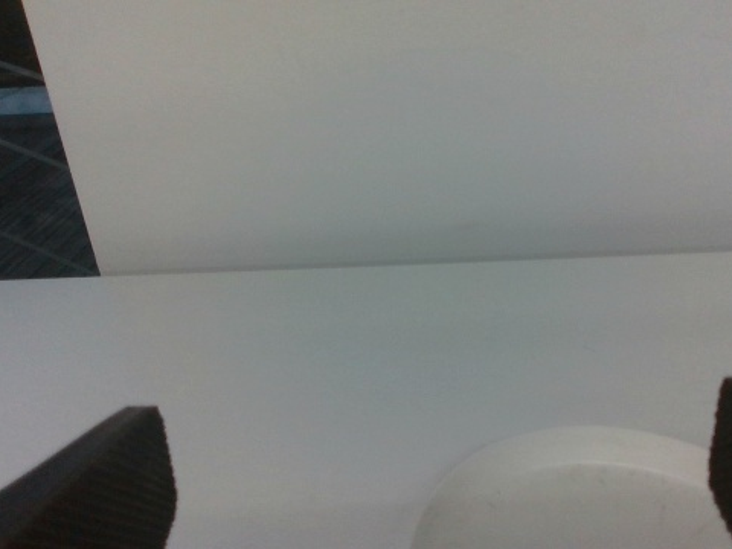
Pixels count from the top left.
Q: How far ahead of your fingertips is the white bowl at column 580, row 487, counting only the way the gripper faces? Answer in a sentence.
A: Projected onto the approach axis, the distance from the fingertips to the white bowl at column 580, row 487 comes to 19.1 centimeters.
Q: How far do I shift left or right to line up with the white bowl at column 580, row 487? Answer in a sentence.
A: I need to move sideways to line up with the white bowl at column 580, row 487, and the move is 8.2 centimeters right.
